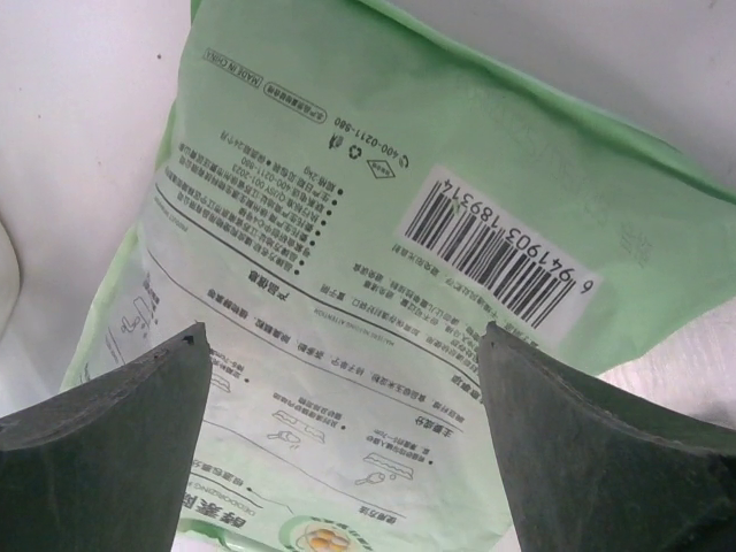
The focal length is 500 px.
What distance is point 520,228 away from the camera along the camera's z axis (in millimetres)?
178

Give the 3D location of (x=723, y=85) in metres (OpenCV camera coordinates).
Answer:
(0.120, -0.064, 0.170)

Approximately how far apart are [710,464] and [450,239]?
0.445 ft

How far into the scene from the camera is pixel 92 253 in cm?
37.2

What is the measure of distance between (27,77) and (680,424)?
41.5cm

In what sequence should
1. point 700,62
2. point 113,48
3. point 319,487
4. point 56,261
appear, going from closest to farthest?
point 700,62 < point 319,487 < point 113,48 < point 56,261

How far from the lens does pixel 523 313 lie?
18.9 cm

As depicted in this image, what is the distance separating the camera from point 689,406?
0.213 metres

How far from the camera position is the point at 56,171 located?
1.168 ft

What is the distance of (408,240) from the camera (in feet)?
0.629

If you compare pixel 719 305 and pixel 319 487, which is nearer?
pixel 719 305

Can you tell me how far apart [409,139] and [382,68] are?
2.8 centimetres

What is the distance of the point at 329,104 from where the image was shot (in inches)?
7.34

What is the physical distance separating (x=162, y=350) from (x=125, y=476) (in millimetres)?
34

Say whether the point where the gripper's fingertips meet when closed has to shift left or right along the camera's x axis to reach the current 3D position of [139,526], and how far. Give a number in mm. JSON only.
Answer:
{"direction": "left", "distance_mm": 38}

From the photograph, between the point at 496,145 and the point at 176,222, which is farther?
the point at 176,222

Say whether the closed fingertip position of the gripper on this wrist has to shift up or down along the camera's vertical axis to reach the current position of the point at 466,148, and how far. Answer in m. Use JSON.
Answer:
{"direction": "up", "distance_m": 0.062}

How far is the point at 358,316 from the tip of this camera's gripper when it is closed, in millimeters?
55

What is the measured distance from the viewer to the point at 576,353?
0.194 m

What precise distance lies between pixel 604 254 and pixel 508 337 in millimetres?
69

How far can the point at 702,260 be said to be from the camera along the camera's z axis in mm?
177

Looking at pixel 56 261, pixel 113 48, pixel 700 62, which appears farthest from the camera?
pixel 56 261

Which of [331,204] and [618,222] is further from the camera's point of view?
[331,204]

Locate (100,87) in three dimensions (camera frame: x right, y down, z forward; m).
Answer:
(-0.169, -0.119, 0.304)

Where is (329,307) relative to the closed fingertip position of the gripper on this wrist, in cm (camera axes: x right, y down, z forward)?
(-0.9, -0.4, 5.5)

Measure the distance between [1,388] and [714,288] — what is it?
674mm

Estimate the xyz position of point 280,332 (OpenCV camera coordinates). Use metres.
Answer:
(-0.036, 0.024, 0.204)
